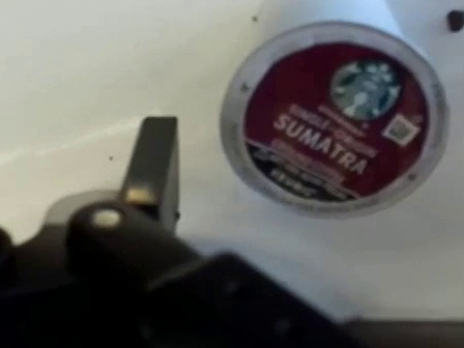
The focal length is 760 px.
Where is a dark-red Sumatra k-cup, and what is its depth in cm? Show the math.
Position in the image: (335, 107)
Edge pixels: (246, 60), (445, 144)
Size in the image = √((445 - 246)² + (144 - 60)²) = 216 px
Physical size ≈ 4.5 cm
Depth = focal length · physical size / size in the image = 760 · 4.5 / 216 = 15.8 cm
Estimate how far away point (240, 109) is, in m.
0.160
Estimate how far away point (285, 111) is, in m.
0.159
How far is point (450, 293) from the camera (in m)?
0.245
